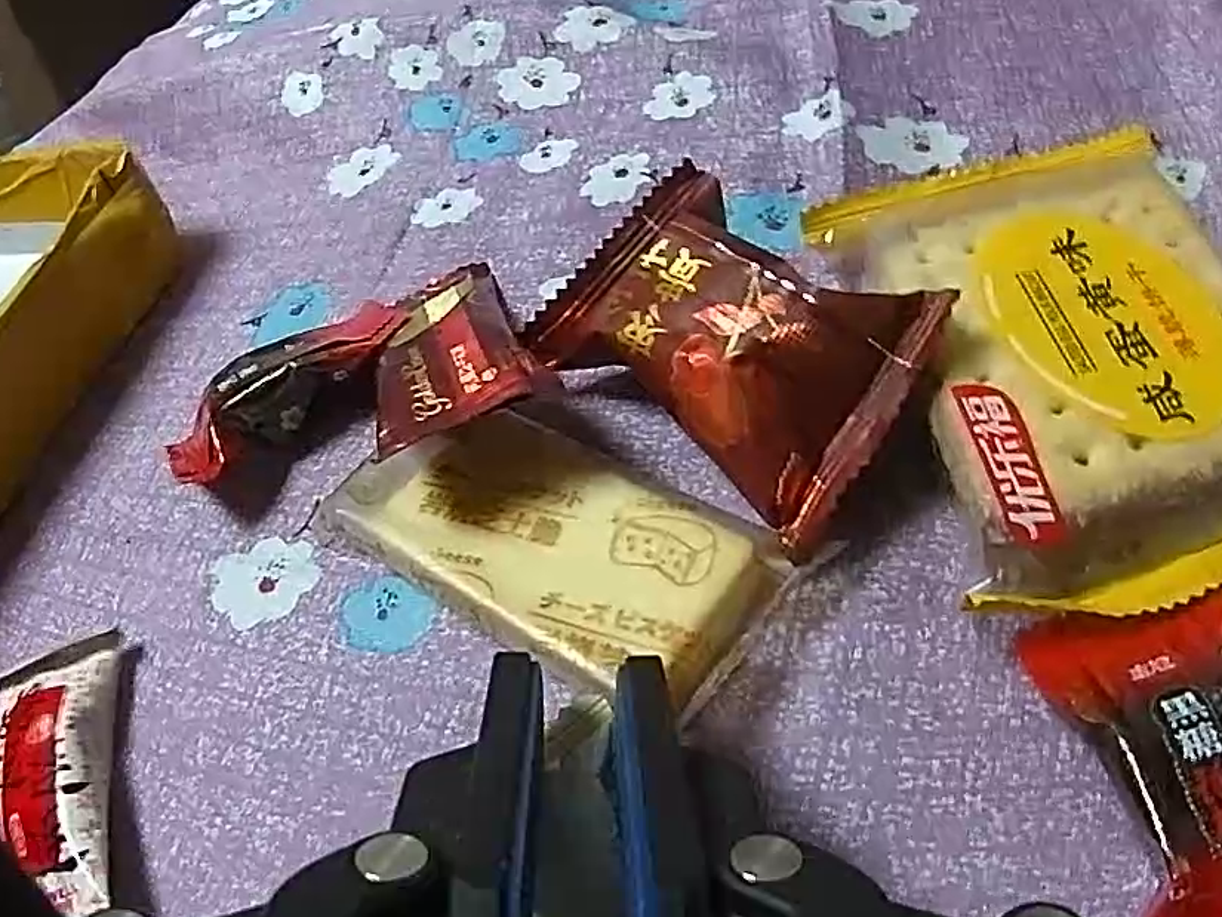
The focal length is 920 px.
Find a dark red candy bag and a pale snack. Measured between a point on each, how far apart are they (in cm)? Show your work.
Dark red candy bag: at (788, 382), depth ≈ 13.9 cm
Pale snack: at (516, 522), depth ≈ 15.3 cm
Offset across the image ≈ 4.9 cm
Depth offset = 15.3 - 13.9 = 1.4 cm
Distance = √(offset across the image² + depth offset²) = √(4.9² + 1.4²) = 5.1 cm
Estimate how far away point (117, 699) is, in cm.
16.5
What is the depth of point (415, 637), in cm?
15.6
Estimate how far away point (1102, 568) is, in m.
0.12
